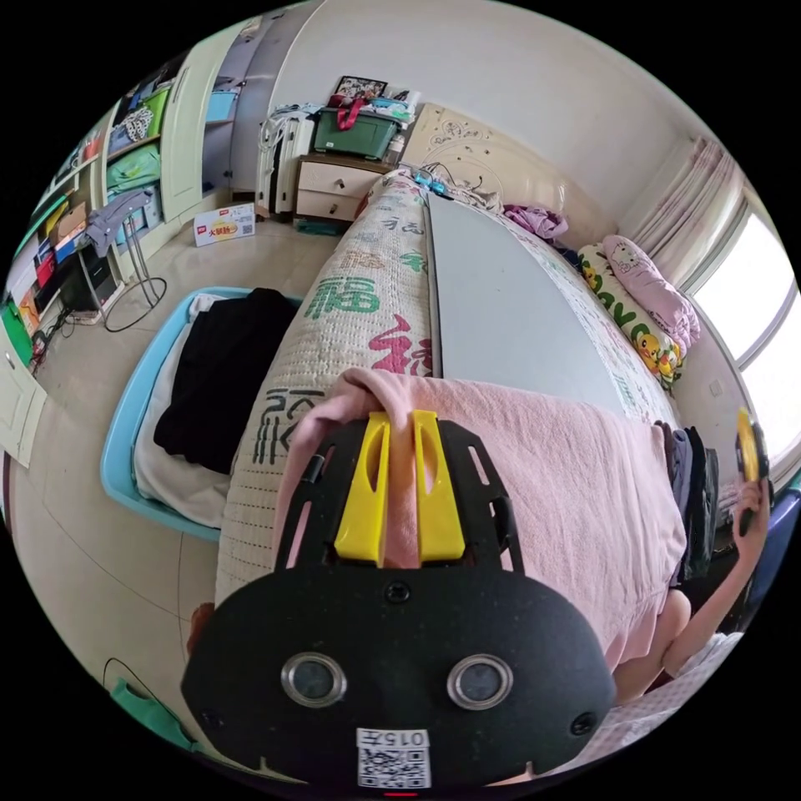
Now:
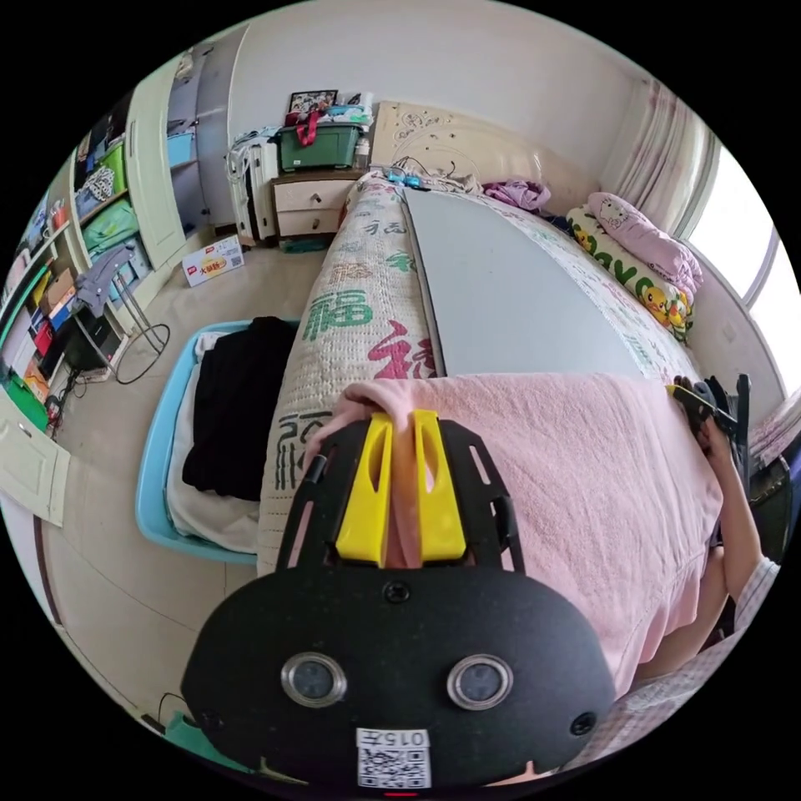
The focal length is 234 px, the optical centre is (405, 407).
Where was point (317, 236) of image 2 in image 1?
[332, 221]
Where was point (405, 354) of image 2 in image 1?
[405, 349]
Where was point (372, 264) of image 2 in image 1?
[385, 257]
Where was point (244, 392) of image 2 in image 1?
[231, 360]
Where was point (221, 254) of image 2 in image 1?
[234, 219]
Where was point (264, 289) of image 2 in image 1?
[269, 263]
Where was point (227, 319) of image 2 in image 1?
[227, 284]
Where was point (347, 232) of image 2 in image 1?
[366, 222]
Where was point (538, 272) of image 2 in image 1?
[542, 298]
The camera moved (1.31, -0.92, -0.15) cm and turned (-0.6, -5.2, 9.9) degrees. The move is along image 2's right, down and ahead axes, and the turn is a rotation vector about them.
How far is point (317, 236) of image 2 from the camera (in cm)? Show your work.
Match in image 1: (332, 221)
Lens distortion: too large to triangulate
Depth by eye ≈ 127.6 cm
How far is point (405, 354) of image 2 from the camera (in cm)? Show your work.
Match in image 1: (405, 349)
Lens distortion: small
Corrected for the turn = (405, 349) rotated by (0.6, 5.2, -9.9) degrees = (416, 345)
Shift in x = 416 - 405 = 11 px
Pixels from centre = 416 - 405 = 11 px
Depth = (focal length · move right - pixels from centre · move ahead) / shift = (234 · 1.31 - 11 · (-0.15)) / 11 = (306.54 - (-1.65)) / 11 = 308.19 / 11 = 28.0 cm
